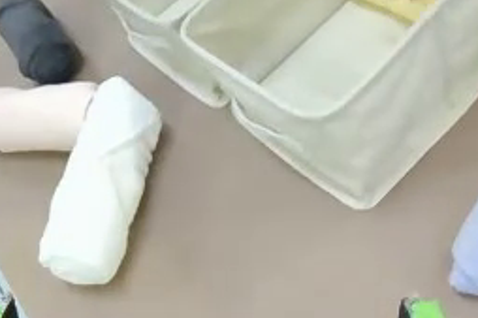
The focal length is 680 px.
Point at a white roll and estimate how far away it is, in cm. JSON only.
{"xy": [83, 247], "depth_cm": 65.0}
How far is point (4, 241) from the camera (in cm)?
80.0
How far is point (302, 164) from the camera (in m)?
0.649
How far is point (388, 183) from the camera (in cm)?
60.9
